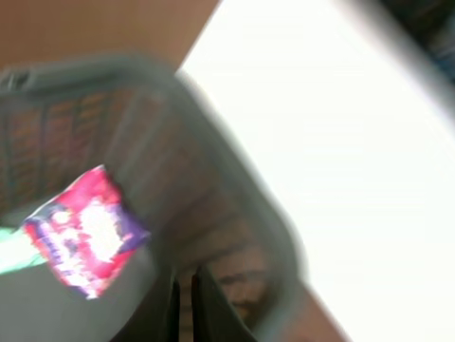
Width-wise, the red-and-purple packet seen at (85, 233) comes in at twelve centimetres.
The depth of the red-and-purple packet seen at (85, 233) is forty-one centimetres.
